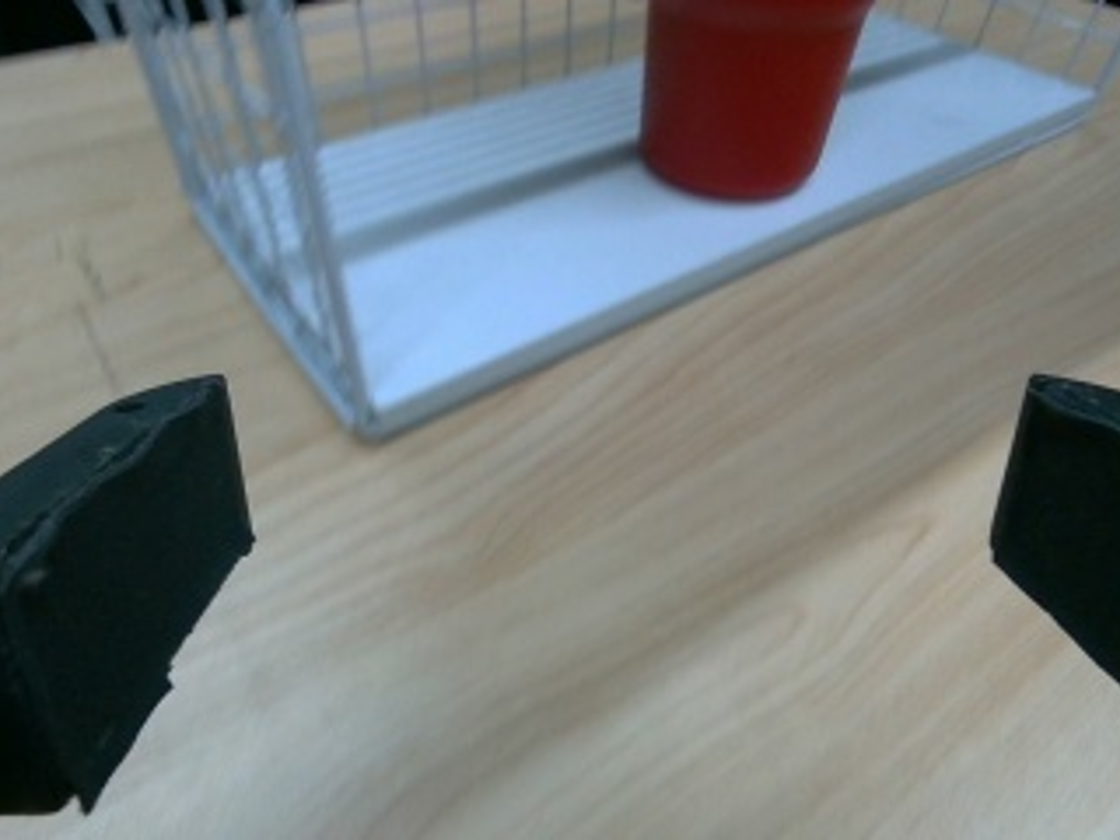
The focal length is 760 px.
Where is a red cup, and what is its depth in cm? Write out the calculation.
Pixel: (743, 89)
Opposite edges: (645, 101), (838, 101)
Size in the image = 838 - 645 = 193 px
Real size ≈ 6.8 cm
Distance from the camera = focal length · real size / size in the image = 760 · 6.8 / 193 = 26.8 cm
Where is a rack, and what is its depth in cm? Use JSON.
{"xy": [526, 299], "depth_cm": 24.5}
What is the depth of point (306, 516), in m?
0.201
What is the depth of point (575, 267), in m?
0.257
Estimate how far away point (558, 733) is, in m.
0.163
